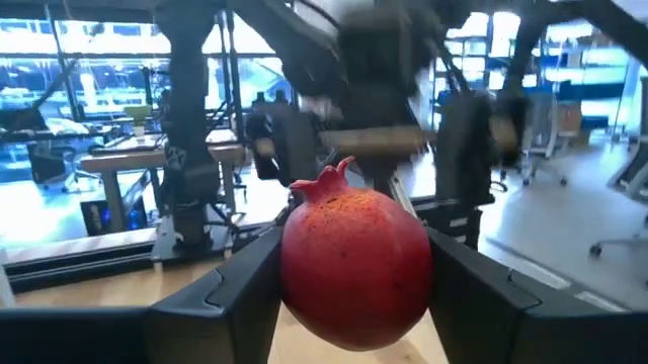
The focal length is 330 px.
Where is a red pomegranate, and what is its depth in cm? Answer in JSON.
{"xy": [354, 267], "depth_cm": 8.2}
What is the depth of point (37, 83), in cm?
326.8
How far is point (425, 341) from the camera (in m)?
0.35
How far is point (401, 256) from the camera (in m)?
0.08
